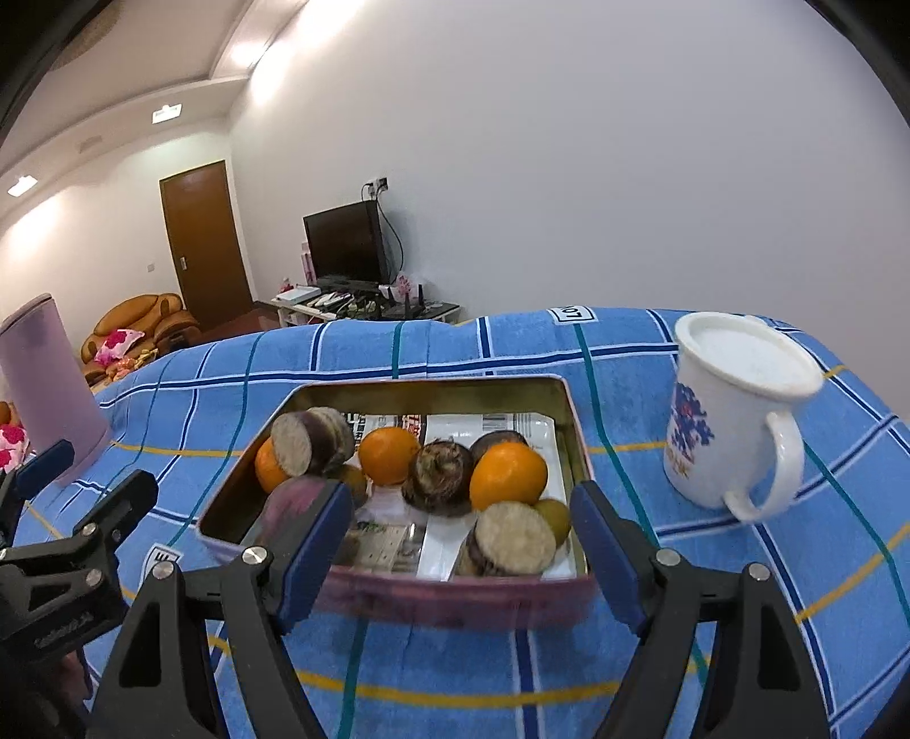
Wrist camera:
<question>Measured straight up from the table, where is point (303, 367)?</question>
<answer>41 millimetres</answer>
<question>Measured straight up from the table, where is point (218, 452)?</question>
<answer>0 millimetres</answer>
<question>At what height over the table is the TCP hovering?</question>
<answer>66 millimetres</answer>
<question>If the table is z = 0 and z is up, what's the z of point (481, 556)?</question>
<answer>41 millimetres</answer>
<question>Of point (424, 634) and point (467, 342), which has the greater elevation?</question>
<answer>Point (467, 342)</answer>
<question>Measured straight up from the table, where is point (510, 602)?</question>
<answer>35 millimetres</answer>
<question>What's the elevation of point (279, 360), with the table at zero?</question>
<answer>48 millimetres</answer>
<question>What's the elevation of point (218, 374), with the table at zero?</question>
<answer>44 millimetres</answer>
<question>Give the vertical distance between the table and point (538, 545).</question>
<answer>35 millimetres</answer>
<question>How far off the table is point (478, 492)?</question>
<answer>32 millimetres</answer>
